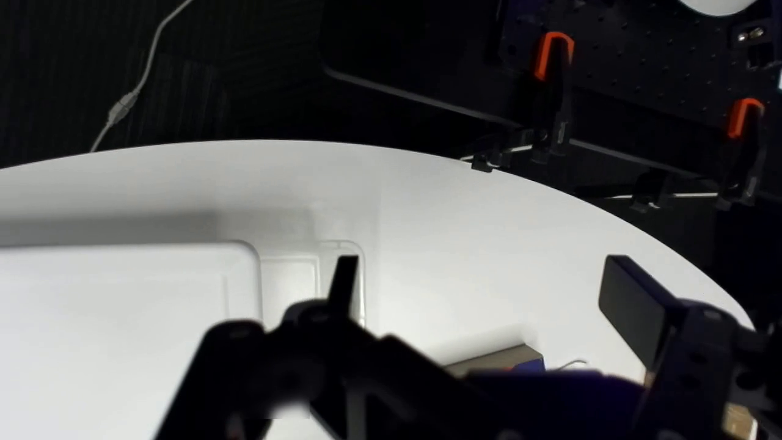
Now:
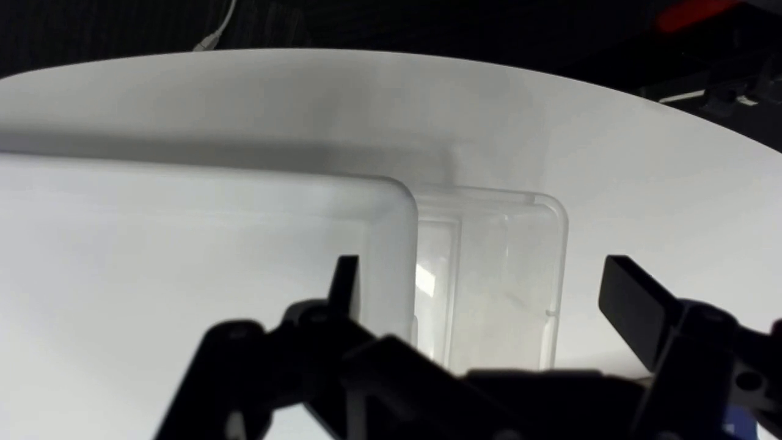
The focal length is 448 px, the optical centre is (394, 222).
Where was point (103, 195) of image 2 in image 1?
[43, 272]
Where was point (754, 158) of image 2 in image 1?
[534, 194]
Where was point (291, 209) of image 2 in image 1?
[172, 269]
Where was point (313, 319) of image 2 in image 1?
on the gripper
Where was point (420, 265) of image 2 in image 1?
[294, 293]
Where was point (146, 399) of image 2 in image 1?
[80, 403]
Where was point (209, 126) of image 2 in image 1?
[120, 205]
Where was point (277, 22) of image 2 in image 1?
[193, 79]
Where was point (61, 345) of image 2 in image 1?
[17, 373]
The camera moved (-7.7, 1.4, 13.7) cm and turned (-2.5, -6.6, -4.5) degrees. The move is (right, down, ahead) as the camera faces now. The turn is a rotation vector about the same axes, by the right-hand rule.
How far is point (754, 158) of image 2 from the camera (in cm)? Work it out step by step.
Match in image 1: (534, 194)
Lens distortion: small
With the camera's turn undone = (534, 194) rotated by (2.5, 6.6, 4.5) degrees = (596, 186)
Parallax in x = 596 - 754 = -158 px
Pixels from centre = 596 - 394 = 202 px
Depth = (focal length × move right - pixels from centre × move ahead) / parallax = (448 × (-7.7) - 202 × 13.7) / (-158) = (-3449.6 - 2767.4) / (-158) = -6217 / (-158) = 39.3 cm
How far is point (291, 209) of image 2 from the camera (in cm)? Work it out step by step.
Match in image 1: (172, 269)
Lens distortion: small
With the camera's turn undone = (172, 269) rotated by (2.5, 6.6, 4.5) degrees = (231, 233)
Parallax in x = 231 - 291 = -60 px
Pixels from centre = 231 - 394 = -163 px
Depth = (focal length × move right - pixels from centre × move ahead) / parallax = (448 × (-7.7) - (-163) × 13.7) / (-60) = (-3449.6 - (-2233.1)) / (-60) = -1216.5 / (-60) = 20.3 cm
